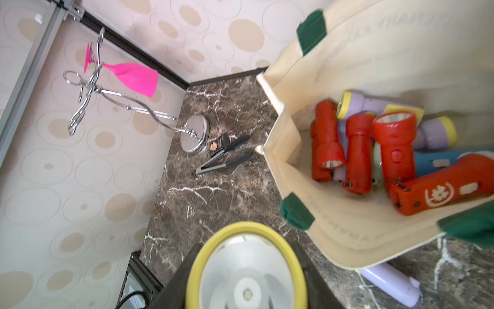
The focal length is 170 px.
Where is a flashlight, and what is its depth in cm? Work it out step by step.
Pixel: (330, 153)
Endpoints: (324, 100), (331, 169)
Span in the image = √((331 − 324)² + (169 − 100)²) = 69 px
True span ≈ 12.5 cm
Distance from the camera = focal length × true span ÷ span in the image = 170 × 12.5 ÷ 69 = 30.8 cm
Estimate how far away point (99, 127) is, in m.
0.607
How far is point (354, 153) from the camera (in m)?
0.284
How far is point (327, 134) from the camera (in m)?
0.310
